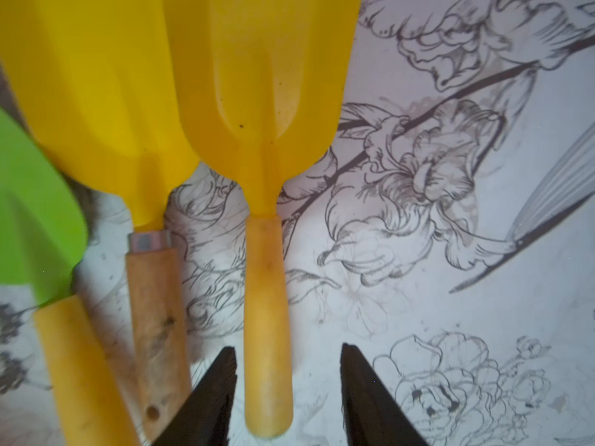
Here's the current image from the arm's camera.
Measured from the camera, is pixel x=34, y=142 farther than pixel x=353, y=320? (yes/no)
no

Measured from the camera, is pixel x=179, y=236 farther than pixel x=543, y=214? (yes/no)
no

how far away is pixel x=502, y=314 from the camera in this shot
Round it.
0.16 m

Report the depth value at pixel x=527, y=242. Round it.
0.15 m

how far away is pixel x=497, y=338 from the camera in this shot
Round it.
0.16 m

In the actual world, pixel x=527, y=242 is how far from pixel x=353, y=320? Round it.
0.11 m

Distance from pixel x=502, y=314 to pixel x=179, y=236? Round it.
0.19 m

